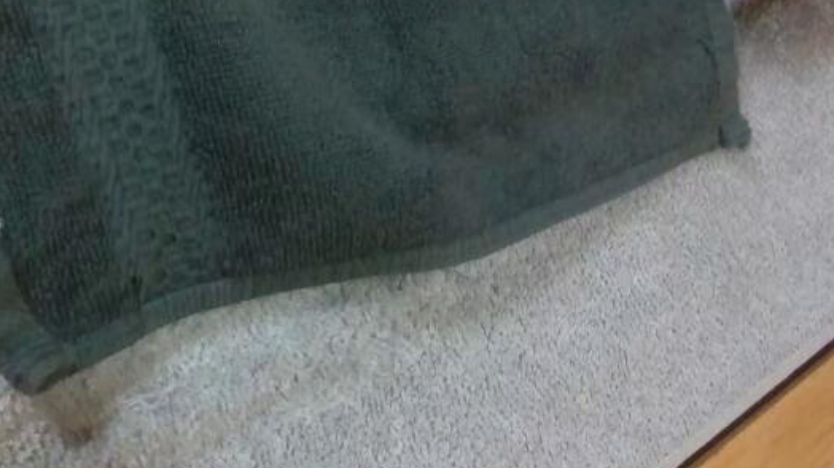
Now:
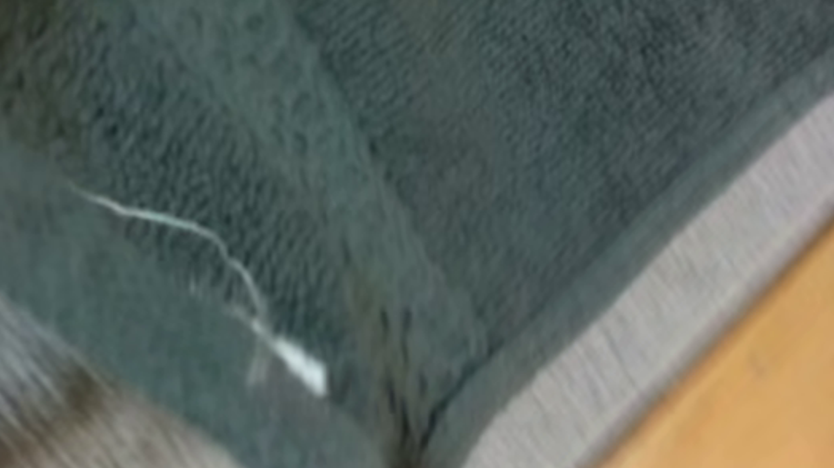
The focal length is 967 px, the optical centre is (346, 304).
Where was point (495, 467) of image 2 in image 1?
out of view
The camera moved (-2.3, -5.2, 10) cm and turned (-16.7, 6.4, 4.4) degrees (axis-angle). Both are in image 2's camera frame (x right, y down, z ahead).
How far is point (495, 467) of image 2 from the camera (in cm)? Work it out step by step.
In image 1: out of view, so can't triangulate
Depth ≈ 20.8 cm
